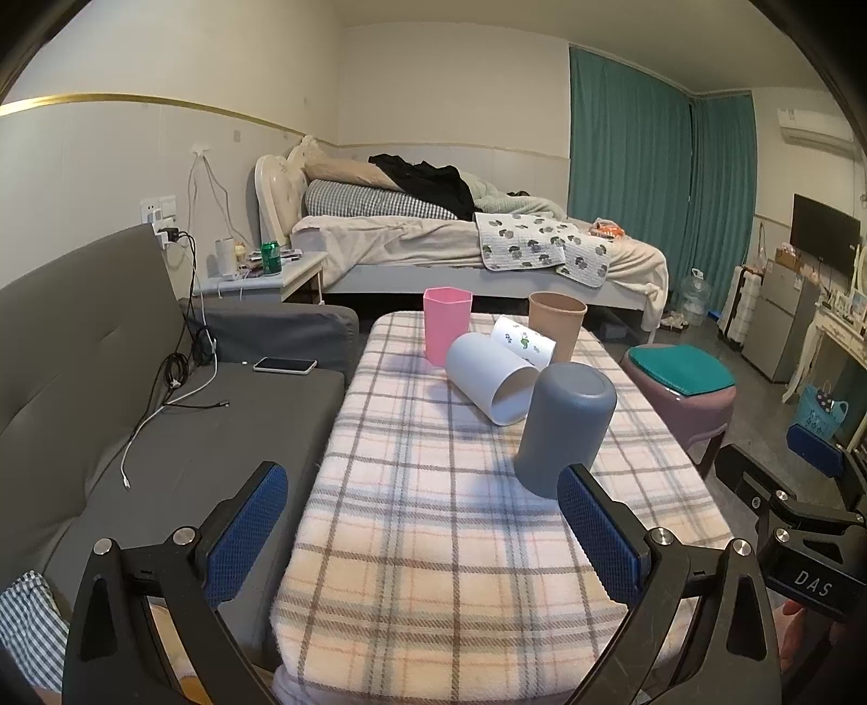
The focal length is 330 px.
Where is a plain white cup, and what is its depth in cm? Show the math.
Position in the image: (491, 383)
Edge pixels: (472, 402), (510, 349)
Span in the image = sqrt((510 - 472)^2 + (402 - 349)^2) = 65 px
Physical span ≈ 6.8 cm
Distance = focal length * physical span / span in the image = 330 * 6.8 / 65 = 34.5 cm
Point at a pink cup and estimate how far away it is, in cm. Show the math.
Position in the image: (446, 325)
Edge pixels: (443, 366), (448, 287)
Span in the image = sqrt((448 - 443)^2 + (366 - 287)^2) = 79 px
Physical span ≈ 10.9 cm
Distance = focal length * physical span / span in the image = 330 * 10.9 / 79 = 45.5 cm
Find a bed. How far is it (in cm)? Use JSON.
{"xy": [472, 247], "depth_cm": 143.5}
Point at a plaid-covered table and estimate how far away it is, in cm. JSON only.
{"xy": [434, 521], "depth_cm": 24.0}
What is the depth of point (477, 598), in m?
0.18
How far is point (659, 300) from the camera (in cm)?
140.6
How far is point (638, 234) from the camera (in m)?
2.65
